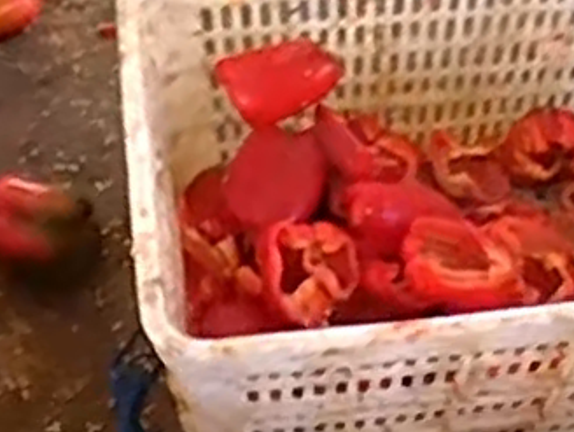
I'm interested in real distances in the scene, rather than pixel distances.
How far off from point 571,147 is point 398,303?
28.6 cm

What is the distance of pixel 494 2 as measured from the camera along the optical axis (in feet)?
3.13

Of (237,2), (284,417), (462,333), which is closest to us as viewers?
(462,333)

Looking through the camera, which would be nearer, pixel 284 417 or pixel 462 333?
pixel 462 333

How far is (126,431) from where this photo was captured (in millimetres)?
978

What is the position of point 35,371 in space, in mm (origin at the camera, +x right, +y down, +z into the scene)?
(-227, 143, 1016)

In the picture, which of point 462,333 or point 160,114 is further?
point 160,114

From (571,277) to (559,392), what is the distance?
172mm

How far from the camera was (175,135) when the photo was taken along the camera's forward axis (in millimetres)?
1042

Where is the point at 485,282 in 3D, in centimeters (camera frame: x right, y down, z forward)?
(16.6, 5.5, 90.4)

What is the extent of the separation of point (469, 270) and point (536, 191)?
0.22 meters

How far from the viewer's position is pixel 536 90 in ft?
3.46

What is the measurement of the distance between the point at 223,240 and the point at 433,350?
0.937ft

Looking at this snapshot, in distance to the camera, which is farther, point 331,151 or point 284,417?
point 331,151

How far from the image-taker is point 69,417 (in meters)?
0.99

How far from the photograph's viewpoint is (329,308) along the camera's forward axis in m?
0.90

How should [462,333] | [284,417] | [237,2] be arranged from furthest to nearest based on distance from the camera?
[237,2] → [284,417] → [462,333]

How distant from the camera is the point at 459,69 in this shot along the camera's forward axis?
40.27 inches

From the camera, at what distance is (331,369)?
0.77 m

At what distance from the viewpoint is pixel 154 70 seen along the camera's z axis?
0.95m

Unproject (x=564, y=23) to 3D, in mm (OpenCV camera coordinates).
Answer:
(251, -174, 988)

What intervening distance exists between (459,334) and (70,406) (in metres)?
0.42

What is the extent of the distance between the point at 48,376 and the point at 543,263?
46.4 cm
